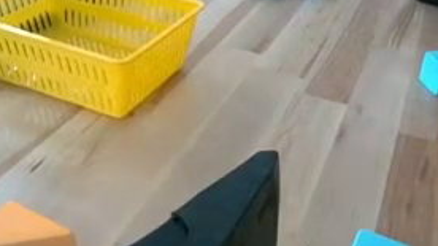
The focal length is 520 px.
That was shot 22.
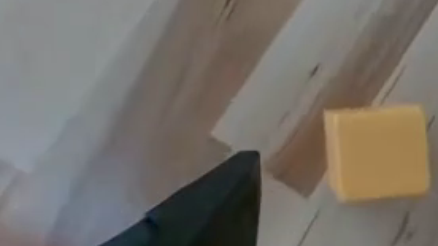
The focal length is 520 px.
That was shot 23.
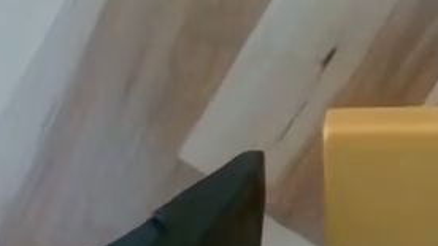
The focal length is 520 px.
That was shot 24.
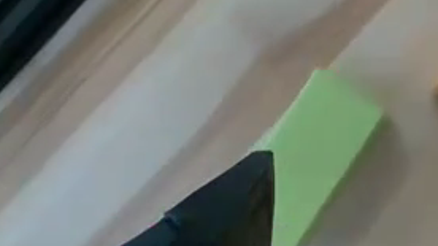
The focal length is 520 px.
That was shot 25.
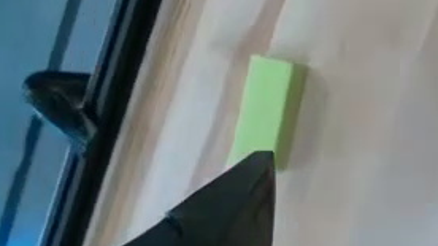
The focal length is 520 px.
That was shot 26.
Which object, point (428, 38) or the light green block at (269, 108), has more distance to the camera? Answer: light green block at (269, 108)
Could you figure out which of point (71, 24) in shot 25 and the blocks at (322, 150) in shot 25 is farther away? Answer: point (71, 24) in shot 25
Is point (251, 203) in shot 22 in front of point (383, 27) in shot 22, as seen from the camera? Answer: yep
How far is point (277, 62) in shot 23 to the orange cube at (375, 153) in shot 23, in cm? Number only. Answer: 5
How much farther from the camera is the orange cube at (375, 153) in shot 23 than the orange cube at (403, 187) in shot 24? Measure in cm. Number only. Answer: 7
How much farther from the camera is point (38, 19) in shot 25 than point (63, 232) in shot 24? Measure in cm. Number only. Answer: 8
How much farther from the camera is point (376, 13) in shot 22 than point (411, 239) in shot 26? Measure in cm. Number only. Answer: 33
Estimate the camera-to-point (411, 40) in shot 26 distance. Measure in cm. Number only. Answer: 25
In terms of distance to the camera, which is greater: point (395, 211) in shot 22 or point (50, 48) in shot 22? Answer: point (50, 48) in shot 22
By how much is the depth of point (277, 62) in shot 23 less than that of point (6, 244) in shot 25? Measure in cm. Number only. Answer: 4
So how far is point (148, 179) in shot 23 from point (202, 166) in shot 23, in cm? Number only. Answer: 2
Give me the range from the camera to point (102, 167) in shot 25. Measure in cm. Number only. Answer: 22
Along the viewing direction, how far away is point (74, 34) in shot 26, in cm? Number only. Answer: 190
